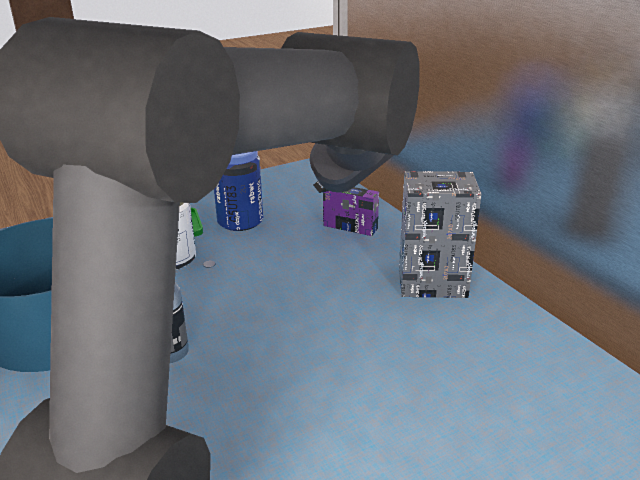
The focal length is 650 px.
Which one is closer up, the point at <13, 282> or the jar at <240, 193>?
point at <13, 282>
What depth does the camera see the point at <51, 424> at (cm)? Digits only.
42.4
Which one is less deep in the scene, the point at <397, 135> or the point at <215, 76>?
point at <215, 76>
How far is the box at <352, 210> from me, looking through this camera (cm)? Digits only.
109.9
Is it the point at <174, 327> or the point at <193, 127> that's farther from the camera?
point at <174, 327>
